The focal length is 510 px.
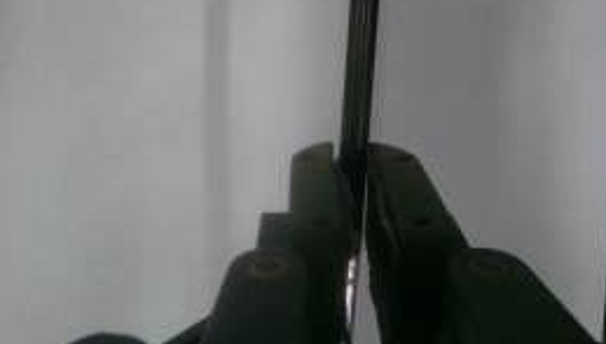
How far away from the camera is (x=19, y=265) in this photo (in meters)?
0.143

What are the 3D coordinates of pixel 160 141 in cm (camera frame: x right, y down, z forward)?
(-4.1, -0.9, 14.7)

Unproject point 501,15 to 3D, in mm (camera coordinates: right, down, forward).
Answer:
(63, -49, 158)

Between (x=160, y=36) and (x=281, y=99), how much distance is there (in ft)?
0.131

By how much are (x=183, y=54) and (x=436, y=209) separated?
0.096m

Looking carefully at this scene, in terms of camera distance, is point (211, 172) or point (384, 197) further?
point (211, 172)

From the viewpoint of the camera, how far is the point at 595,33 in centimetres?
16.1

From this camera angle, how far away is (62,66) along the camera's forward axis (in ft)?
0.474

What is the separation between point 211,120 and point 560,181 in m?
0.110

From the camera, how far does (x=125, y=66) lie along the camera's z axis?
5.76 inches

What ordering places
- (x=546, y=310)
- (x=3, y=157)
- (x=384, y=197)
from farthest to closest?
1. (x=3, y=157)
2. (x=384, y=197)
3. (x=546, y=310)

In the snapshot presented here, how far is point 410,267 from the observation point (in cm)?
7.6

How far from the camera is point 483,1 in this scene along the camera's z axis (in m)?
0.158

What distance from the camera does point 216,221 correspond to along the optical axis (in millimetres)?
149

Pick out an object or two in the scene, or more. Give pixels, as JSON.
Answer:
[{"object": "rod", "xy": [363, 24]}]

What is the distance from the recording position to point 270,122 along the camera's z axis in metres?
0.151

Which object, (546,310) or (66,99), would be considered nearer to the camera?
(546,310)

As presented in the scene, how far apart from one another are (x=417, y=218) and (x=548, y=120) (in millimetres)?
102
